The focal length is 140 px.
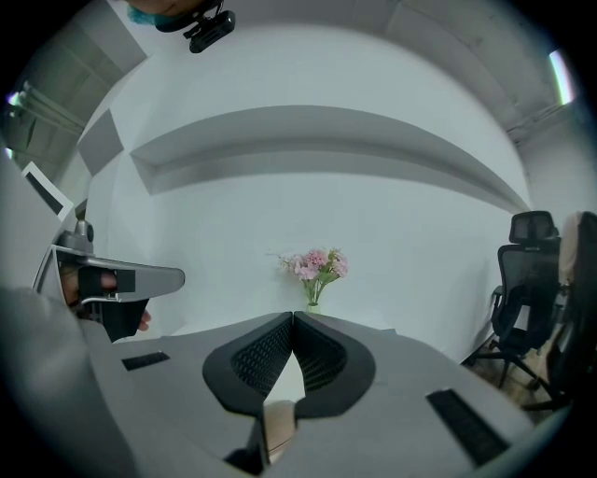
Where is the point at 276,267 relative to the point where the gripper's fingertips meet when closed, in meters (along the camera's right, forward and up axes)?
(-0.062, 0.350, -0.029)

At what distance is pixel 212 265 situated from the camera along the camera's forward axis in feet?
1.464

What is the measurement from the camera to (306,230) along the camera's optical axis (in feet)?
1.507

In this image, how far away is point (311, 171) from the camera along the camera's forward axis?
46.0 centimetres

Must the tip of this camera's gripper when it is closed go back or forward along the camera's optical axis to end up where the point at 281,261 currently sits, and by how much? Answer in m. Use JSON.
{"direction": "forward", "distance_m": 0.351}

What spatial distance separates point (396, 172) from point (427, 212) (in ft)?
0.740

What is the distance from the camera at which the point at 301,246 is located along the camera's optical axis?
459 millimetres

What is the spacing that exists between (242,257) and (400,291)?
61.4 centimetres

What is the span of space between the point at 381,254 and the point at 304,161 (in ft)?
1.437

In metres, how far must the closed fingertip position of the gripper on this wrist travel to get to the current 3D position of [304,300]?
0.386

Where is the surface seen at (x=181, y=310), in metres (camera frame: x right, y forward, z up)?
(-0.465, 0.437, -0.271)

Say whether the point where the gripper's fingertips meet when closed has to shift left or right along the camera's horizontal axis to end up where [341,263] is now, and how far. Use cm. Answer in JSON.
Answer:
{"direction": "right", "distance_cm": 11.3}

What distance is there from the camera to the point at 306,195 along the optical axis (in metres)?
0.459

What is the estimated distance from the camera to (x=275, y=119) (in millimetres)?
367

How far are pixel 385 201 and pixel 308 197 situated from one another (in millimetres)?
298

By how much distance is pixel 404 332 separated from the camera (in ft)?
1.589

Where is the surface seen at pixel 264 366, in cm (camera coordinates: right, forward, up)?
(-2.1, 7.0, -7.7)

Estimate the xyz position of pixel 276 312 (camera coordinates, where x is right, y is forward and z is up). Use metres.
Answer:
(-0.073, 0.459, -0.242)

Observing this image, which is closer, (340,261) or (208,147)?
(340,261)

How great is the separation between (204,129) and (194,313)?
0.664 metres

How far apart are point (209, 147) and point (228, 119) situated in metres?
0.168

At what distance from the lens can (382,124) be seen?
375 mm

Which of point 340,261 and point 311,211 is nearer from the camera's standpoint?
point 340,261

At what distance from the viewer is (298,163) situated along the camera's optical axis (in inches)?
18.02
